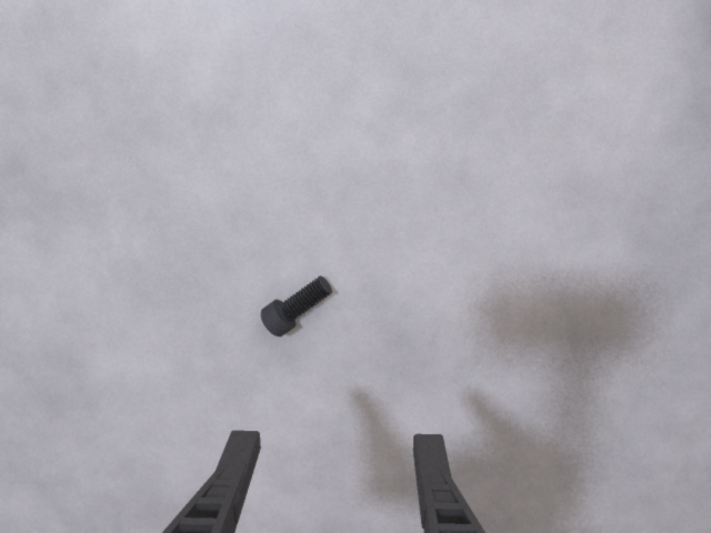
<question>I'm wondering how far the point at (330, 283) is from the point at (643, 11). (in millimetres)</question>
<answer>approximately 199 mm</answer>
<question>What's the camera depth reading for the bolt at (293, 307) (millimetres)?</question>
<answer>approximately 283 mm</answer>
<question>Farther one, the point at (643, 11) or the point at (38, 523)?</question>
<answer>the point at (38, 523)</answer>
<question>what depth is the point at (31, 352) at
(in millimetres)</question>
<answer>approximately 313 mm</answer>
